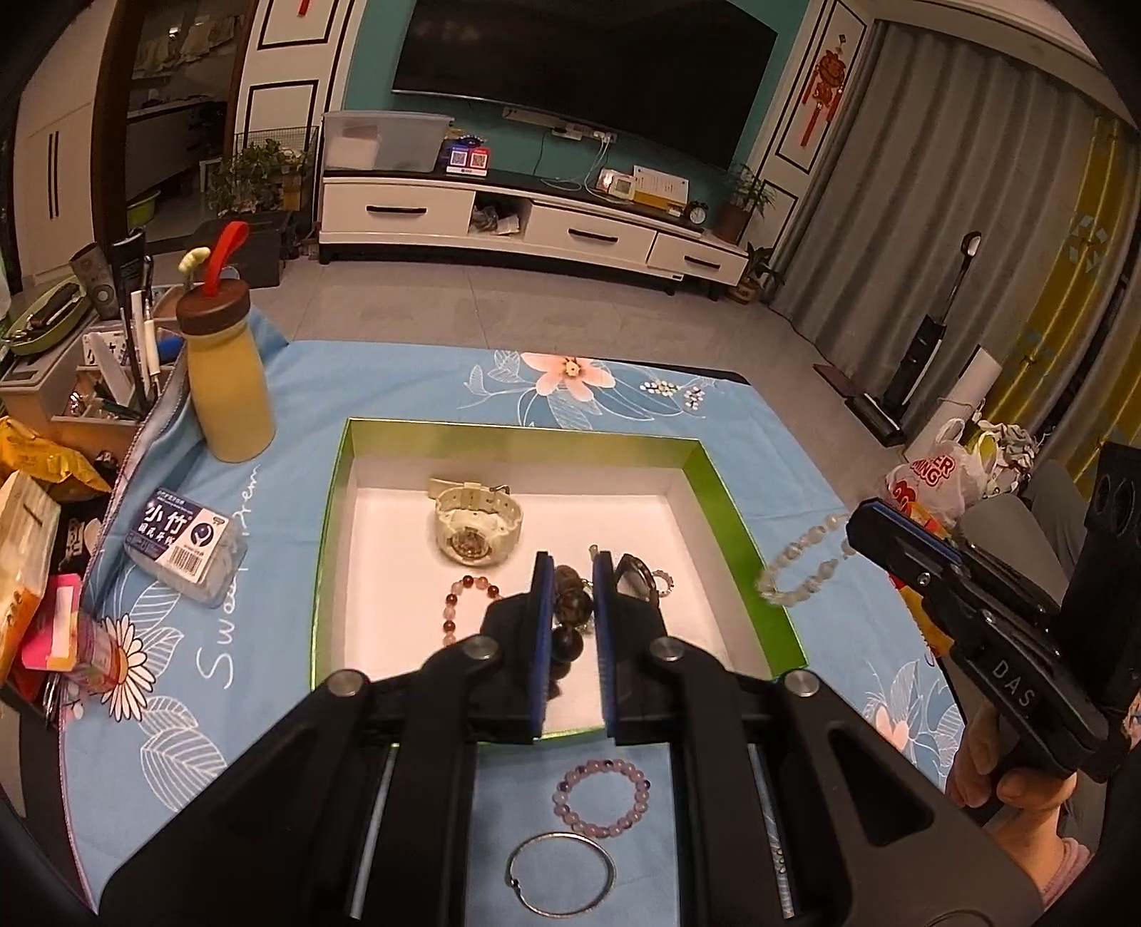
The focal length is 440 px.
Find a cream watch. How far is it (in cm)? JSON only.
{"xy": [476, 527], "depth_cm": 27.6}
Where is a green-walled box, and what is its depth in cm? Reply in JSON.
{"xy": [741, 527], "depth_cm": 30.1}
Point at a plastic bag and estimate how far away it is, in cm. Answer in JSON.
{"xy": [935, 478], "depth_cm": 87.2}
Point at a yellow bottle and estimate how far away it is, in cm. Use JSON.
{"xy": [227, 385], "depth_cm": 25.2}
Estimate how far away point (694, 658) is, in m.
0.074
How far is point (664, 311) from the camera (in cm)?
194.7
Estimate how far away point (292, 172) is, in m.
1.207
